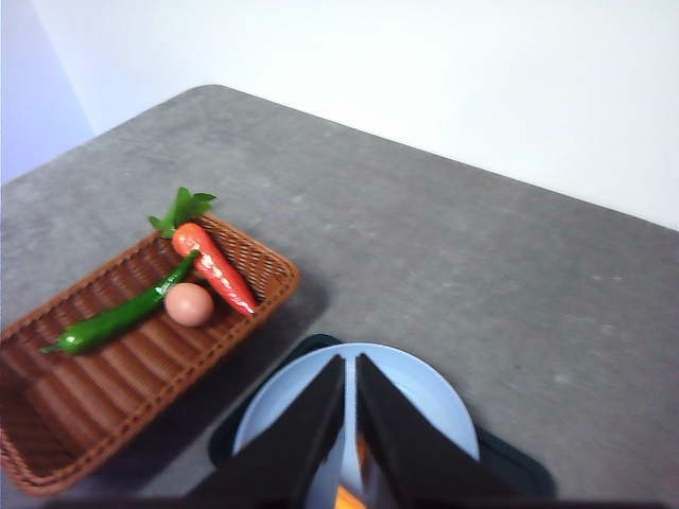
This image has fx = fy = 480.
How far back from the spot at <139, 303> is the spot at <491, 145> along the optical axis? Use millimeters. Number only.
168
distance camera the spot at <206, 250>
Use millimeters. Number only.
534
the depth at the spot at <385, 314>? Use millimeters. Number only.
532
